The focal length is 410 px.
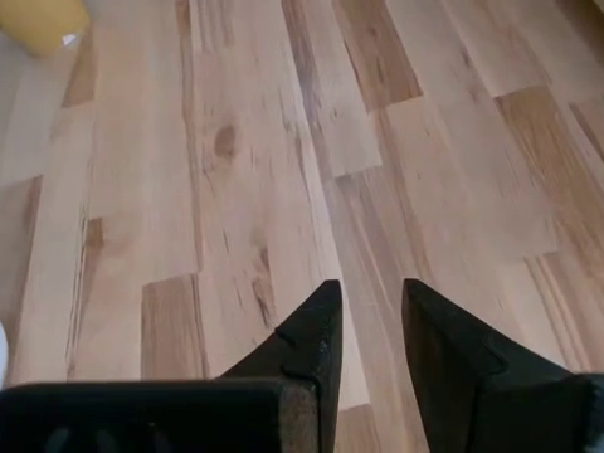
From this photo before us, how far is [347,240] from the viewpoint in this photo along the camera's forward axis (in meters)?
0.258

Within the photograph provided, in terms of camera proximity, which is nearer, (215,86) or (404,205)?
(404,205)

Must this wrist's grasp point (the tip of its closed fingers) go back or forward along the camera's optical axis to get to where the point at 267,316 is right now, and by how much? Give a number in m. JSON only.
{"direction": "forward", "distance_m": 0.142}

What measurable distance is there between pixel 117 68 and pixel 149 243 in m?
0.193

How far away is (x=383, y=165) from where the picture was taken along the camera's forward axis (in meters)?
0.277

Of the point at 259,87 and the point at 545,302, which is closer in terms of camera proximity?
the point at 545,302

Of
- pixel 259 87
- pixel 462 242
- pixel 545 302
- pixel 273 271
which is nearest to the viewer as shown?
pixel 545 302

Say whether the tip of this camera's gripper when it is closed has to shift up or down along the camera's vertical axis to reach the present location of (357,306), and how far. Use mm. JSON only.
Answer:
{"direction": "down", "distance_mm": 28}

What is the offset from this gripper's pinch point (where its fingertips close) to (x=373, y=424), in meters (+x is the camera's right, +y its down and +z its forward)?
(0.017, 0.084, 0.101)

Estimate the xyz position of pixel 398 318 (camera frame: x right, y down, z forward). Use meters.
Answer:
(0.055, 0.053, 0.229)

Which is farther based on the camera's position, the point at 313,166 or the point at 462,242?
the point at 313,166

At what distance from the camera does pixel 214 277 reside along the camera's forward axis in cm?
27.0

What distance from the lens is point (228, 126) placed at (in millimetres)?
326

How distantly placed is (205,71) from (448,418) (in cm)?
35.1

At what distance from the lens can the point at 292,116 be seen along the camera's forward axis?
314 millimetres

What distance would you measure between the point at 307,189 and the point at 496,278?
0.133 meters

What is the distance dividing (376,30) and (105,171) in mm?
247

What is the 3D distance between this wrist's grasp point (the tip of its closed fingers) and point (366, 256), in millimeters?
145

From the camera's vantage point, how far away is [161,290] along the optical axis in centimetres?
27.5

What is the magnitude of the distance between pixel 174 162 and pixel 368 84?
0.160 meters

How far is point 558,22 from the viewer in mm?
295

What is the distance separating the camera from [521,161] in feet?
0.831

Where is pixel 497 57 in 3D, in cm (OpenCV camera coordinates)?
(14.6, -12.7, 29.4)

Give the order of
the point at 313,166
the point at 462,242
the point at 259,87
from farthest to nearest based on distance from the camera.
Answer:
the point at 259,87 → the point at 313,166 → the point at 462,242

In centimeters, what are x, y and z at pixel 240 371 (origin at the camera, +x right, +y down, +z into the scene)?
(-0.9, 2.2, 6.3)

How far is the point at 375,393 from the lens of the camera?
8.48 inches

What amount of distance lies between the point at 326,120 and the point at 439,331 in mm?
252
